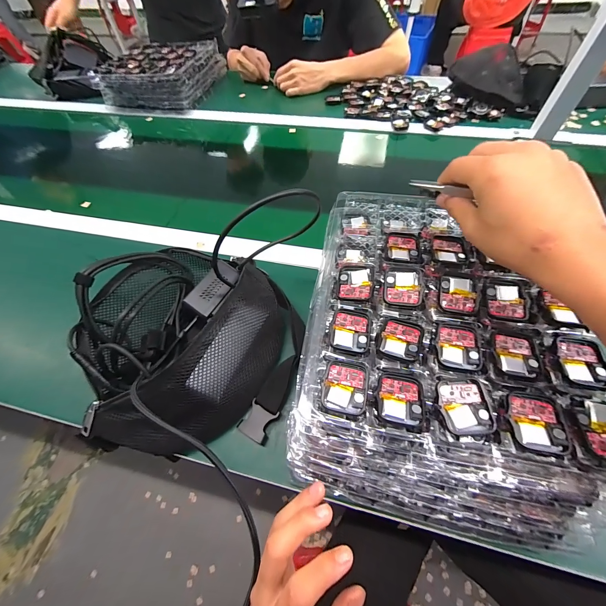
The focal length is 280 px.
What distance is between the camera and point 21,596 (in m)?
0.759

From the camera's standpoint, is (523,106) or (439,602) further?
(439,602)

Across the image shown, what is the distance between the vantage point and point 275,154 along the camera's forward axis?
1.109 meters

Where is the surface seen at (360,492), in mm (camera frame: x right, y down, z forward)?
(56, 187, 273)

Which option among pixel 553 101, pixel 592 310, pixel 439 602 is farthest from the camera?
pixel 439 602

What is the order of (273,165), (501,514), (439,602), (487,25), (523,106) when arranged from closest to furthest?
(501,514) → (523,106) → (439,602) → (273,165) → (487,25)

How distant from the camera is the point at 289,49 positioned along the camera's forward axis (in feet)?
3.215

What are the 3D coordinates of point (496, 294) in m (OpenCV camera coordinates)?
(0.191, -0.009, 0.273)

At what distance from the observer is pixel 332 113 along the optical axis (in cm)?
74.5

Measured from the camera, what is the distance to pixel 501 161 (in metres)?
0.201

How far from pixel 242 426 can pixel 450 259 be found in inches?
11.86

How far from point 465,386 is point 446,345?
0.038 m

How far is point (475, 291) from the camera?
273mm

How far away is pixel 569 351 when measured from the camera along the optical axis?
0.790 feet

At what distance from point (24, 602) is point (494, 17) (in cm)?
360.5

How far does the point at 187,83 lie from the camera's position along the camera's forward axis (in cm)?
71.7

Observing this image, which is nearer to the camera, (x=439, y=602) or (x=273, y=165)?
(x=439, y=602)

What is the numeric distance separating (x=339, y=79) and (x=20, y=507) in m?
1.609

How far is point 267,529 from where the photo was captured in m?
0.599

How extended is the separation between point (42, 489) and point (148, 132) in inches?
46.24

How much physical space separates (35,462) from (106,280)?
1.048 m

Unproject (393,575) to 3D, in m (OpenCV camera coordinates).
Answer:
(0.143, 0.430, 0.437)

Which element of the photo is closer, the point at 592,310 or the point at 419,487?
the point at 592,310
